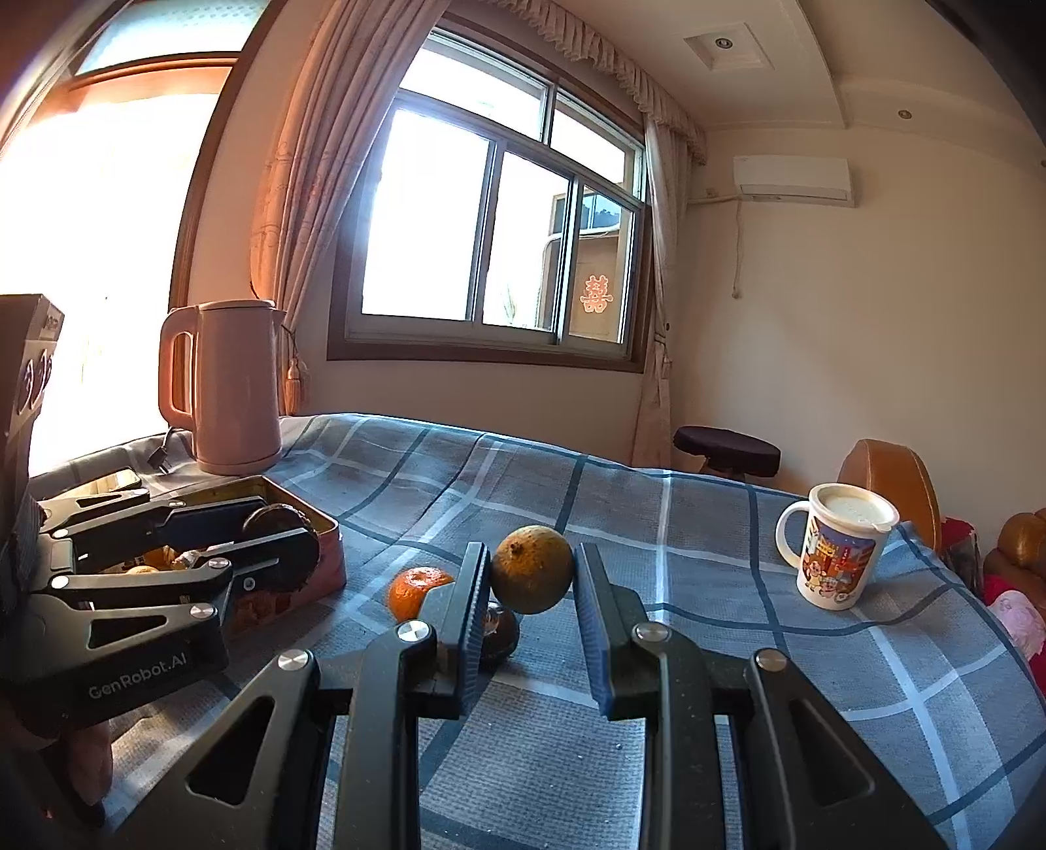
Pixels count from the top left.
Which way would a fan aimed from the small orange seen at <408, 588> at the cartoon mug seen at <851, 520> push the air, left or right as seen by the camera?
Right.
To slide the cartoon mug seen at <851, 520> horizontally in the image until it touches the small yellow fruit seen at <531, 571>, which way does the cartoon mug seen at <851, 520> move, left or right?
Left.
